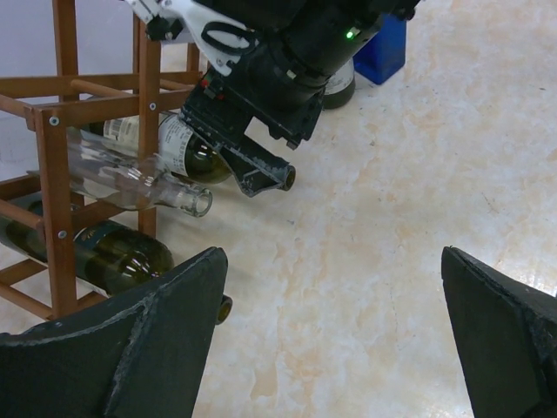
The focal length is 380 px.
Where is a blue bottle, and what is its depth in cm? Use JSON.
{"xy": [380, 57], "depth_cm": 51.9}
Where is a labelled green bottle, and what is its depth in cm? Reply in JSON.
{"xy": [196, 163], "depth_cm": 43.1}
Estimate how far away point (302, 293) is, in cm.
44.4
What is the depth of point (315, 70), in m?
0.27
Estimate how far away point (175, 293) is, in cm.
10.1
